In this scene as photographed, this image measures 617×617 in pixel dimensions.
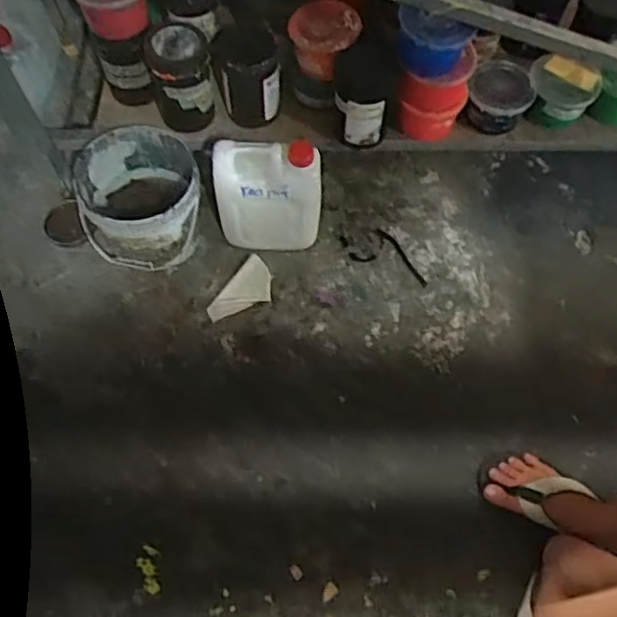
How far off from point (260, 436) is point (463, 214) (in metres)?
0.619

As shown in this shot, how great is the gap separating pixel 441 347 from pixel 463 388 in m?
0.087

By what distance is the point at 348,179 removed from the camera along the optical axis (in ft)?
4.538

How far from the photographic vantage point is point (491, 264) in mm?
1299

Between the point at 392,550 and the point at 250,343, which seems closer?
the point at 392,550

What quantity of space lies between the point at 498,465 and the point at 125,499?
647mm

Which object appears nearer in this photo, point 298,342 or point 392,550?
point 392,550

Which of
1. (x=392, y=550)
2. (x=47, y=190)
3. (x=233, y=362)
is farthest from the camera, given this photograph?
(x=47, y=190)

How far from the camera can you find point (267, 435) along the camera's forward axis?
1.161 m

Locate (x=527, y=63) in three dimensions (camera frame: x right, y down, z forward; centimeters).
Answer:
(42.9, -48.0, 126.0)

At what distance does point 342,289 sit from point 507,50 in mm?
566

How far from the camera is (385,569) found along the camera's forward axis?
107.4 centimetres

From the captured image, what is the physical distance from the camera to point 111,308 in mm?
1235

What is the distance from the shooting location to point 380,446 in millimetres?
1149

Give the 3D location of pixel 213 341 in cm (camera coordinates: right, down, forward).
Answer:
(-18.1, 6.2, 121.9)

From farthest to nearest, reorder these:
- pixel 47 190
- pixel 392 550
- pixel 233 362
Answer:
pixel 47 190 → pixel 233 362 → pixel 392 550

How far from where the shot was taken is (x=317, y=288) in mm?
1272

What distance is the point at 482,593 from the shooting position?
1046 millimetres

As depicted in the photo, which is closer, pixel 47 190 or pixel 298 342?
pixel 298 342

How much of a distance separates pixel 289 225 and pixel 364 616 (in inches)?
27.04

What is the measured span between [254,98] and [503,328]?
25.13 inches

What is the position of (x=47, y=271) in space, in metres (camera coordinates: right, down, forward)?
(-0.529, -0.075, 1.304)

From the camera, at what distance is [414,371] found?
1.209 meters
